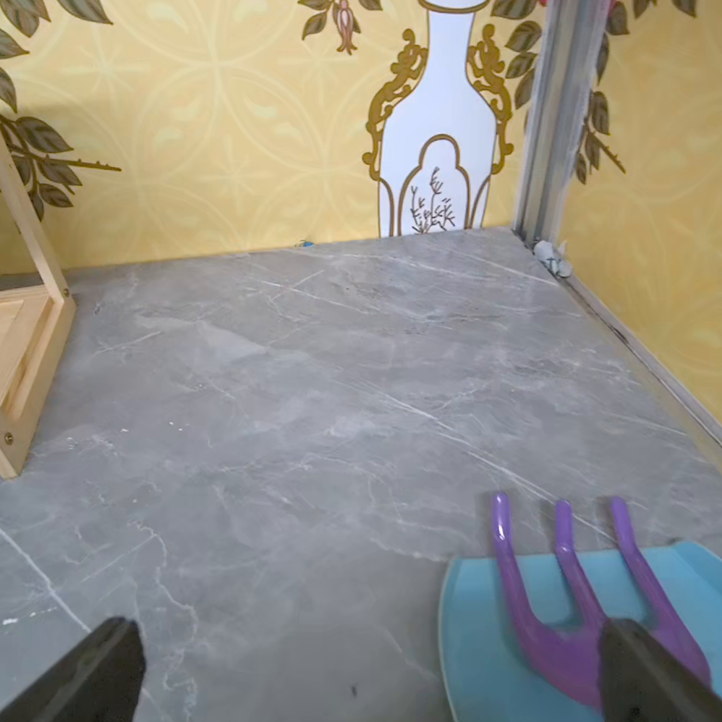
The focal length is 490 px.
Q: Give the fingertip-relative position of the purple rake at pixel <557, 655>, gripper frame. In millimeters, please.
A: right: 77, down: 96, forward: 65
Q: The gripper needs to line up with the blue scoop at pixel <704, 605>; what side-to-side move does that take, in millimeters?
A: right: 149
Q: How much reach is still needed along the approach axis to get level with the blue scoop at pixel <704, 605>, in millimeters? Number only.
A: 87
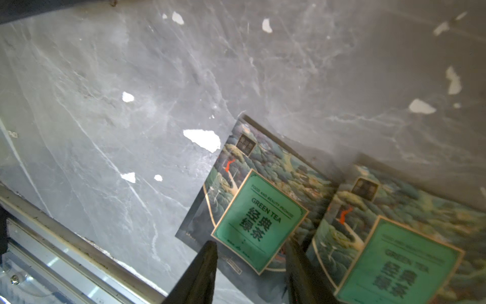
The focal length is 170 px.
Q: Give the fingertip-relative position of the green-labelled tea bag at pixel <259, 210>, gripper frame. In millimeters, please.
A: right: 6, up: 16, forward: 12
